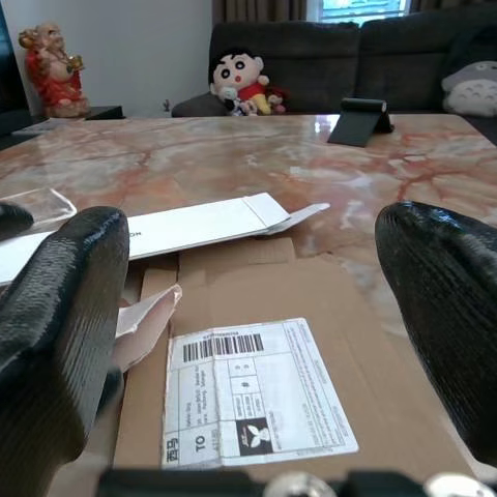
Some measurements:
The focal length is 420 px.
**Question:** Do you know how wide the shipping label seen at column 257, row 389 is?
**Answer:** Around 9.1 cm.

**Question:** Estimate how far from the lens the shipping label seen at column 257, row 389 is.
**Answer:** Around 23.0 cm.

